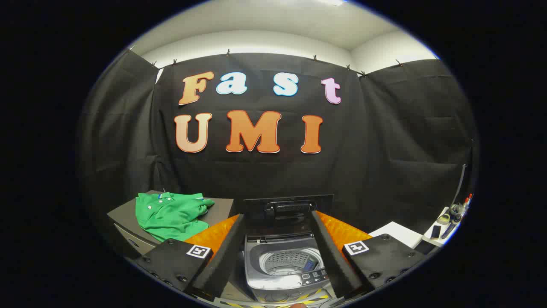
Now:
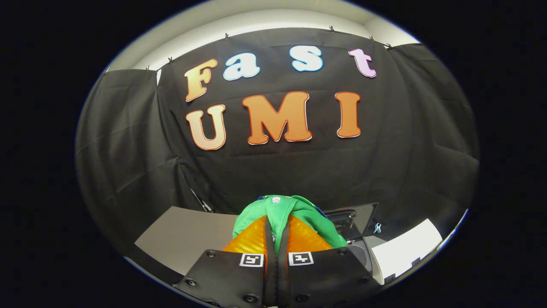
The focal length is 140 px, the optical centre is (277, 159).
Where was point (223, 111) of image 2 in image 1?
[209, 119]
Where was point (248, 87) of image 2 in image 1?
[234, 102]
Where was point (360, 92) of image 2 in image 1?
[324, 116]
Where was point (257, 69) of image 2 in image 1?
[245, 88]
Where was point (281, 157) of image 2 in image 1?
[251, 165]
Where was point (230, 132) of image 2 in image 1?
[211, 139]
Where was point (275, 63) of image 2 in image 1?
[260, 85]
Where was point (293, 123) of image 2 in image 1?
[265, 137]
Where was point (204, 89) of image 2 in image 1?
[197, 97]
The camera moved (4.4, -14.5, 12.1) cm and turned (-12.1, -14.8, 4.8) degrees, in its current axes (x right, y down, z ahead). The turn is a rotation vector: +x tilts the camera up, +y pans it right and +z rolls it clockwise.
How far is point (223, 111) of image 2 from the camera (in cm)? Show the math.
Same point in image 1: (209, 119)
Lens distortion: too large to triangulate
Estimated depth ≈ 77.1 cm
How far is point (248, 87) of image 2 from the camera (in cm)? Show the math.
Same point in image 1: (234, 102)
Lens distortion: too large to triangulate
Estimated depth ≈ 71.6 cm
